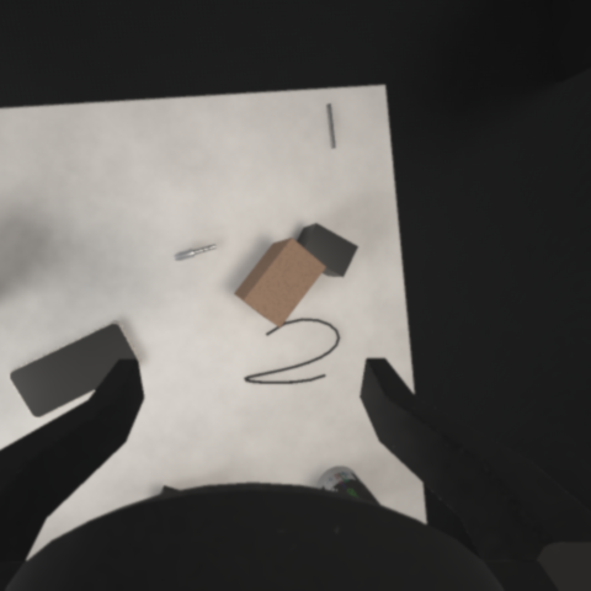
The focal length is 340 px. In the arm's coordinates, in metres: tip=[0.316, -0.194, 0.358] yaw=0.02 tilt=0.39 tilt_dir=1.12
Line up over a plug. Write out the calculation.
Plug: at (192, 253)
Spot straight below the gripper: (205, 298)
Error right in the image ≈ -0.016 m
Error up in the image ≈ 0.057 m
Image right, in the arm's axes = (cos(yaw), sin(yaw)) = (cos(0.02), sin(0.02)) = (1.000, 0.020)
Image up, in the arm's axes = (-sin(yaw), cos(yaw)) = (-0.020, 1.000)
Move = error right · image right + error up · image up = -0.016 · (1.000, 0.020) + 0.057 · (-0.020, 1.000) = (-0.017, 0.057) m
Goal = tip + move = (0.316, -0.194) + (-0.017, 0.057) = (0.299, -0.137) m
Length of the move = √((-0.017)² + 0.057²) = 0.059 m
Lined up before the move (within 0.02 m)? 0.059 ≥ 0.02, so no
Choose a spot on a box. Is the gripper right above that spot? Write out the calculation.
Box: at (280, 281)
Spot straight below the gripper: (205, 298)
Error right in the image ≈ 0.078 m
Error up in the image ≈ 0.024 m
Image right, in the arm's axes = (cos(yaw), sin(yaw)) = (cos(0.02), sin(0.02)) = (1.000, 0.020)
Image up, in the arm's axes = (-sin(yaw), cos(yaw)) = (-0.020, 1.000)
Move = error right · image right + error up · image up = 0.078 · (1.000, 0.020) + 0.024 · (-0.020, 1.000) = (0.078, 0.026) m
Goal = tip + move = (0.316, -0.194) + (0.078, 0.026) = (0.394, -0.168) m
Length of the move = √(0.078² + 0.026²) = 0.082 m
Lined up (within 0.02 m)? 0.082 ≥ 0.02, so no
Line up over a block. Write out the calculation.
Block: at (328, 249)
Spot straight below the gripper: (205, 298)
Error right in the image ≈ 0.148 m
Error up in the image ≈ 0.061 m
Image right, in the arm's axes = (cos(yaw), sin(yaw)) = (cos(0.02), sin(0.02)) = (1.000, 0.020)
Image up, in the arm's axes = (-sin(yaw), cos(yaw)) = (-0.020, 1.000)
Move = error right · image right + error up · image up = 0.148 · (1.000, 0.020) + 0.061 · (-0.020, 1.000) = (0.147, 0.064) m
Goal = tip + move = (0.316, -0.194) + (0.147, 0.064) = (0.463, -0.130) m
Length of the move = √(0.147² + 0.064²) = 0.160 m
Lined up before the move (within 0.02 m)? 0.160 ≥ 0.02, so no
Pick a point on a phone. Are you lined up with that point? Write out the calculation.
Phone: at (72, 369)
Spot straight below the gripper: (205, 298)
Error right in the image ≈ -0.163 m
Error up in the image ≈ -0.084 m
Image right, in the arm's axes = (cos(yaw), sin(yaw)) = (cos(0.02), sin(0.02)) = (1.000, 0.020)
Image up, in the arm's axes = (-sin(yaw), cos(yaw)) = (-0.020, 1.000)
Move = error right · image right + error up · image up = -0.163 · (1.000, 0.020) + (-0.084) · (-0.020, 1.000) = (-0.161, -0.087) m
Goal = tip + move = (0.316, -0.194) + (-0.161, -0.087) = (0.155, -0.281) m
Length of the move = √((-0.161)² + (-0.087)²) = 0.183 m
Lined up (within 0.02 m)? 0.183 ≥ 0.02, so no
